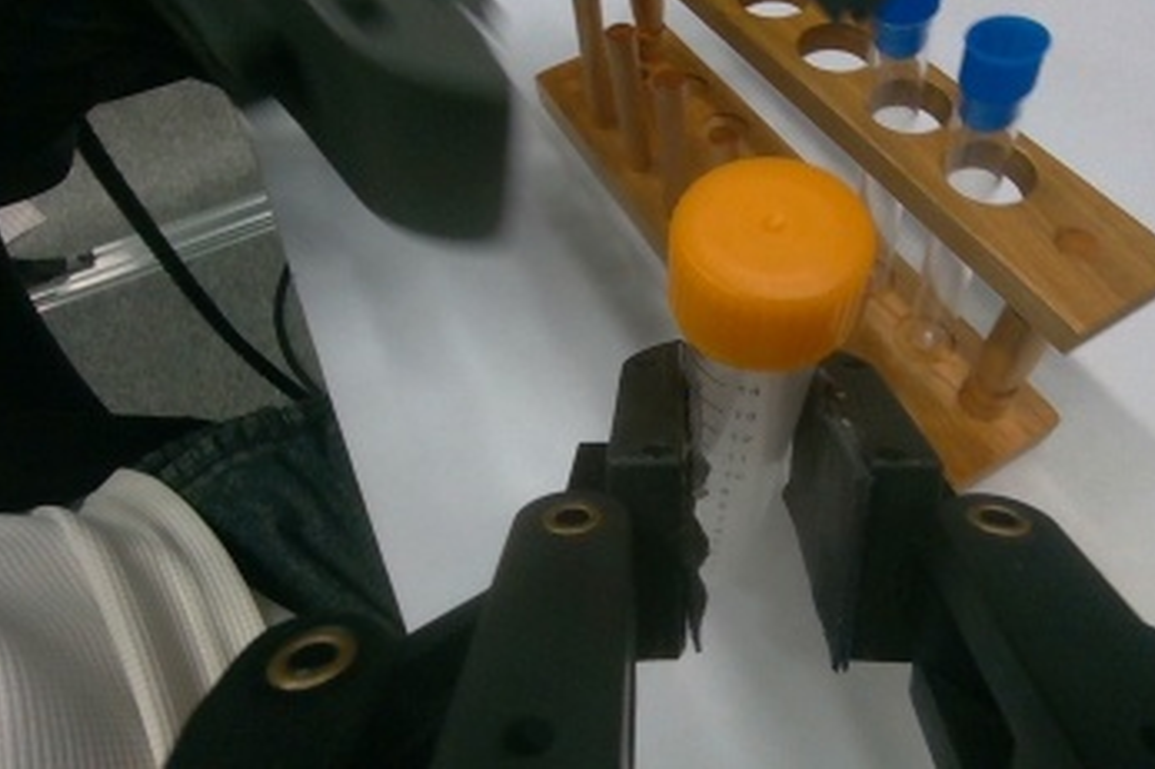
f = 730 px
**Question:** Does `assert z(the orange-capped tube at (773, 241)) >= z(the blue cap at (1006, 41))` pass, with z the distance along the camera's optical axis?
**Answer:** no

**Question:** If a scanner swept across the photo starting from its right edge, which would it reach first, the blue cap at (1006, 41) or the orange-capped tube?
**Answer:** the blue cap

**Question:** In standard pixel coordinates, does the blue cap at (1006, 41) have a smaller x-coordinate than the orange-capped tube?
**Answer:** no

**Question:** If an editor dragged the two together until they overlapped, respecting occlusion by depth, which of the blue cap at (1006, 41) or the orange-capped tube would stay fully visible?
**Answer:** the orange-capped tube

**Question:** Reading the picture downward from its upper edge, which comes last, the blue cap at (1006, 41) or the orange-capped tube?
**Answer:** the orange-capped tube

